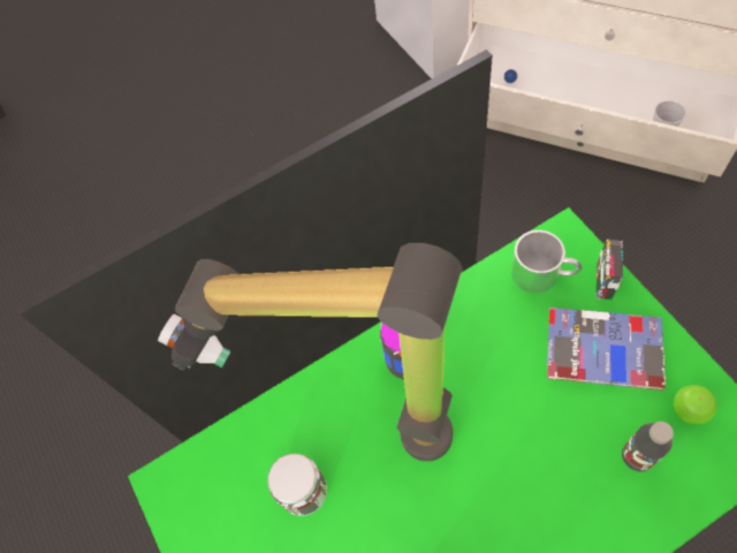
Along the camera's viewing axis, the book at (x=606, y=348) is 1.2m out.
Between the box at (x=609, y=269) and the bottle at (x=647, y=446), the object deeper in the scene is the box.
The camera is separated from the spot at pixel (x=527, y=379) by 1.2m.
